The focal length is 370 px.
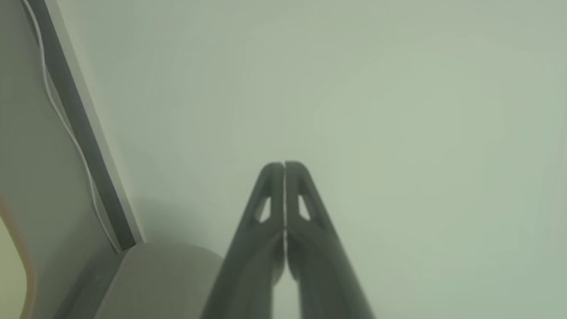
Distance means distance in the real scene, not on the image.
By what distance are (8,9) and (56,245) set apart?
46.9 centimetres

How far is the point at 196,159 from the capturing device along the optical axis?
0.868 metres

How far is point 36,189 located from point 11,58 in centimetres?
25.1

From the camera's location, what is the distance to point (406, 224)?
2.995 ft

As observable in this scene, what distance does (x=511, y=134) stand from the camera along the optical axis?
0.755 metres

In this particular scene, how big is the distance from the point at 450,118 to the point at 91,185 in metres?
0.842

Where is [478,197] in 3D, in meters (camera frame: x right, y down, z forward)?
(0.457, 0.087, 0.847)

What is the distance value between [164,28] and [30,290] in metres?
0.492

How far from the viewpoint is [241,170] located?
0.875 metres

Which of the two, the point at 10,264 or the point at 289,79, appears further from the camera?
the point at 289,79

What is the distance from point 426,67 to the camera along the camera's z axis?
697mm

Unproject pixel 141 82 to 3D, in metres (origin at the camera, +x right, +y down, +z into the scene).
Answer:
(-0.298, -0.163, 0.773)

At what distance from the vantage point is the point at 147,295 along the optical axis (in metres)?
0.734

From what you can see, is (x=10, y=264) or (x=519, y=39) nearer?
(x=10, y=264)

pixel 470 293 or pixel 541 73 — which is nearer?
pixel 541 73

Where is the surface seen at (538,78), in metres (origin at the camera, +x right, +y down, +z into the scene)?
(0.499, -0.158, 0.686)

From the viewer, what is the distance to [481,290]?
1017mm

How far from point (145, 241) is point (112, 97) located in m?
0.435

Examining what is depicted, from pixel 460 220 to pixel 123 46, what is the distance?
85.9 cm

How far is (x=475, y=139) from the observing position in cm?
76.7

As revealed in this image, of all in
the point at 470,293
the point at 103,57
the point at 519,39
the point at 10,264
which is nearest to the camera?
the point at 10,264

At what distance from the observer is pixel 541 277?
0.962 meters

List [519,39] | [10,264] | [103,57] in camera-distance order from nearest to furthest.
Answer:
[10,264]
[519,39]
[103,57]
